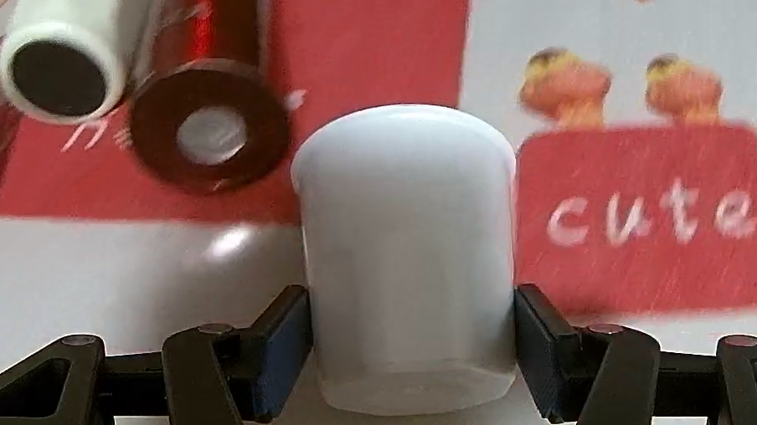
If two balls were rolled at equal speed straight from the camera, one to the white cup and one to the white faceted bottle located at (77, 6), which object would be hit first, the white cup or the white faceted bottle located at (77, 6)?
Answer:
the white cup
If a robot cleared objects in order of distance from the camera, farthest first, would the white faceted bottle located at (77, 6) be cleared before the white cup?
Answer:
yes
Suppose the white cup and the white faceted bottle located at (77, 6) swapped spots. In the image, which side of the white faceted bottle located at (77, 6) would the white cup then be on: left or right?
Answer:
left
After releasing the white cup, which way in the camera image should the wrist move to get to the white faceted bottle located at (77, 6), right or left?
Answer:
left
